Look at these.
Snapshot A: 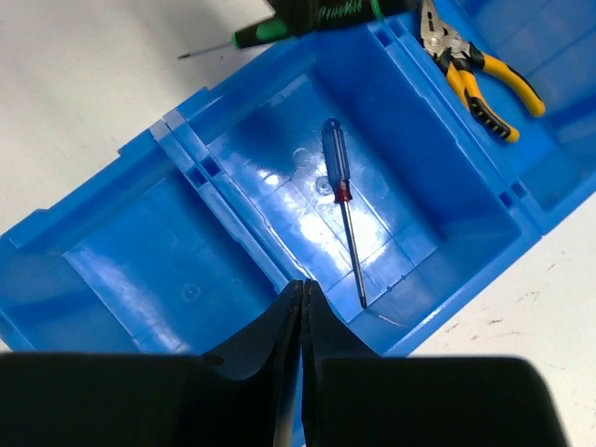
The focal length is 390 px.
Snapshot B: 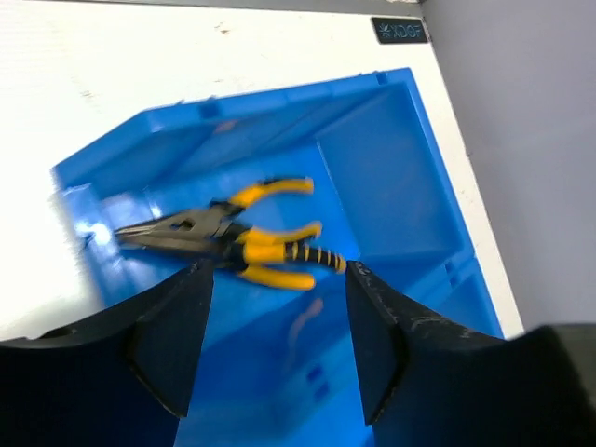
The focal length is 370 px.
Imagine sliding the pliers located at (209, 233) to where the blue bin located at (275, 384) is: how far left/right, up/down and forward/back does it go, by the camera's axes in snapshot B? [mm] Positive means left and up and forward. -50, -74, -79
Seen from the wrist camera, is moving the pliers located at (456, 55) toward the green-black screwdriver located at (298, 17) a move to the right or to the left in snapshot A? left
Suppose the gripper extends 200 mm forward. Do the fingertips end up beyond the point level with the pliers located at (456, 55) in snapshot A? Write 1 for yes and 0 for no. 0
